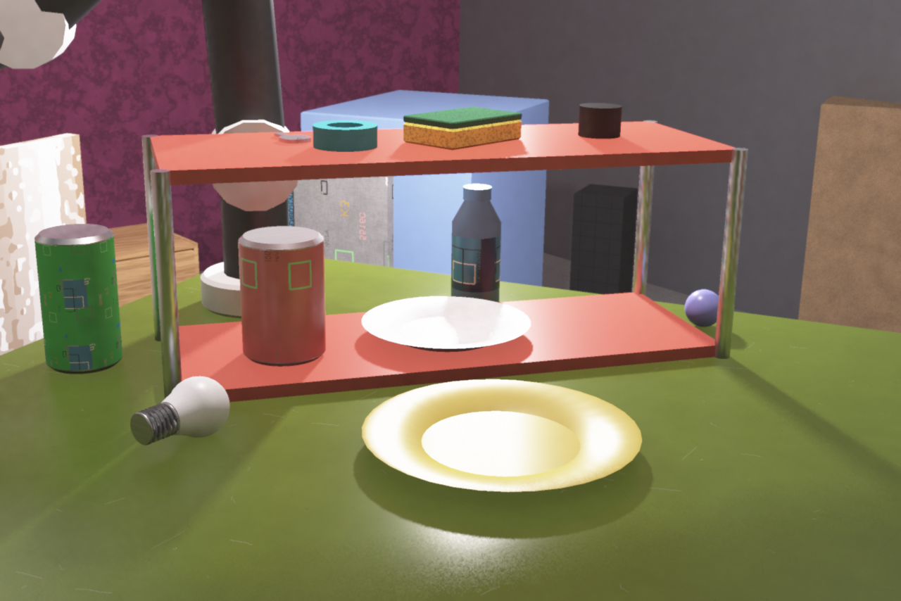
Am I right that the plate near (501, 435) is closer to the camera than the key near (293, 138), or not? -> yep
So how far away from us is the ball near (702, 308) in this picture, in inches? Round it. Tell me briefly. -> Somewhere near 45 inches.
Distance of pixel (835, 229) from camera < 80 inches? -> nope
